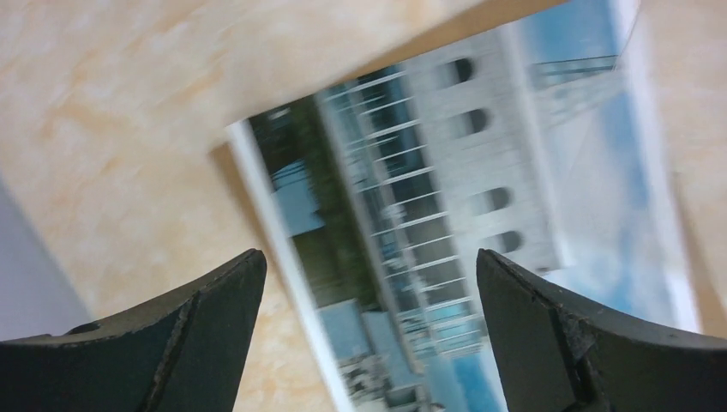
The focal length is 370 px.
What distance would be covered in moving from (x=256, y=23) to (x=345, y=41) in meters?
0.068

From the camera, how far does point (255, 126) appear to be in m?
0.285

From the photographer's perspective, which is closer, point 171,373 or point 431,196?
point 171,373

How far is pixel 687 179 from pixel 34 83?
1.675ft

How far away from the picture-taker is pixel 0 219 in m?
0.327

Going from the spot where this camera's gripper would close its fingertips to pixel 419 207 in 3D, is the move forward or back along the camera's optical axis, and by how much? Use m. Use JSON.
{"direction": "forward", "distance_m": 0.136}

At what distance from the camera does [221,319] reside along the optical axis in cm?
10.3

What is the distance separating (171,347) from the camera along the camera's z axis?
7.7 centimetres

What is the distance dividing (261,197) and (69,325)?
23.0 centimetres

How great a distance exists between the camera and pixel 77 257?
325 millimetres

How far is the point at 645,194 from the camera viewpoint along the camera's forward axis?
0.270 meters

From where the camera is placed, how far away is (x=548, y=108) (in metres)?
0.264

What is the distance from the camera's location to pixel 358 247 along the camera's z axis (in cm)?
29.6

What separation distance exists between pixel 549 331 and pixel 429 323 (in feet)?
0.750

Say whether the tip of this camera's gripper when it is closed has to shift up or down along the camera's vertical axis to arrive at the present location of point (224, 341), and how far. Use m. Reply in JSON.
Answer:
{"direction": "down", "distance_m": 0.019}

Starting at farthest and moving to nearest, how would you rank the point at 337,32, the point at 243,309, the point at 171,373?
the point at 337,32, the point at 243,309, the point at 171,373

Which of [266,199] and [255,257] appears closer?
[255,257]

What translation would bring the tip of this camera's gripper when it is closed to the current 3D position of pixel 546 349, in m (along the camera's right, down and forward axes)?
(0.042, 0.015, -0.062)

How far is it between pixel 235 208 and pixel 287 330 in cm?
11.4

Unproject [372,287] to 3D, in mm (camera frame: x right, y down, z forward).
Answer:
(2, 66, 301)

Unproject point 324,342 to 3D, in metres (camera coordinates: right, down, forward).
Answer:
(-0.039, 0.117, 0.316)

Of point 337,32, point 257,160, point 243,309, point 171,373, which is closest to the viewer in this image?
point 171,373

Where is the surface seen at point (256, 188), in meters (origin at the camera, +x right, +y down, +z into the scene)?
(-0.090, -0.014, 0.295)

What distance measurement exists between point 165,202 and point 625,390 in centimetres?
32.7

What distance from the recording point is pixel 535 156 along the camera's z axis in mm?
271

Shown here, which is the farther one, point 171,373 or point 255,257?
point 255,257

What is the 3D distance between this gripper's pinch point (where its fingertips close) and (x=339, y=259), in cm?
15.4
